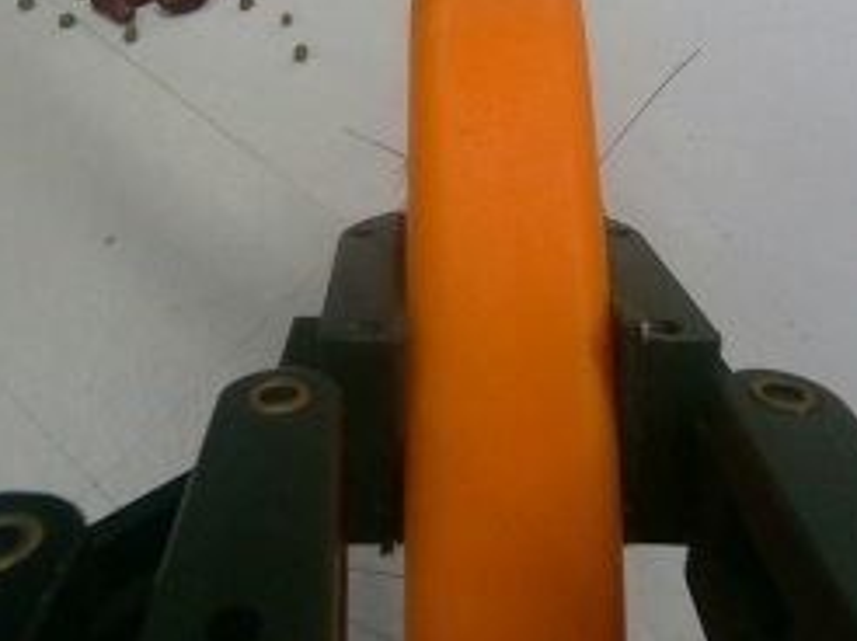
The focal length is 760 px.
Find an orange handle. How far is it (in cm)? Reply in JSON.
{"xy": [513, 517], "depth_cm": 7.6}
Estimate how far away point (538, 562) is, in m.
0.074
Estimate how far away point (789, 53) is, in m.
0.263
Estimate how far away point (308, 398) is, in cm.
7.2
